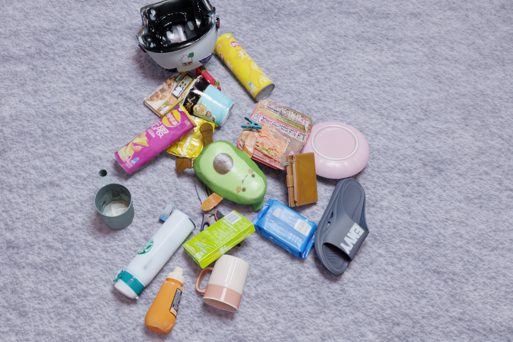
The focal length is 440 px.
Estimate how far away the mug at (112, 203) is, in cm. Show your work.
Edges: (104, 169), (118, 230)
True size parallel to the image plane: about 14.8 cm
Size in the image = sqrt((118 - 104)^2 + (230 - 169)^2) = 63 px
Depth = focal length * true size / size in the image = 440 * 14.8 / 63 = 103.4 cm
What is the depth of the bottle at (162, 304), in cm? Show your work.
Edges: (182, 270), (150, 330)
True size parallel to the image plane: about 15.3 cm
Size in the image = sqrt((182 - 150)^2 + (330 - 270)^2) = 68 px
Depth = focal length * true size / size in the image = 440 * 15.3 / 68 = 99.0 cm
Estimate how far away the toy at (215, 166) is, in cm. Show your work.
Edges: (187, 158), (254, 210)
True size parallel to the image plane: about 21.2 cm
Size in the image = sqrt((254 - 187)^2 + (210 - 158)^2) = 85 px
Depth = focal length * true size / size in the image = 440 * 21.2 / 85 = 109.7 cm
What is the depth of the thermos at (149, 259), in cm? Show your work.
Edges: (186, 215), (121, 293)
True size parallel to the image plane: about 23.5 cm
Size in the image = sqrt((186 - 121)^2 + (293 - 215)^2) = 102 px
Depth = focal length * true size / size in the image = 440 * 23.5 / 102 = 101.4 cm
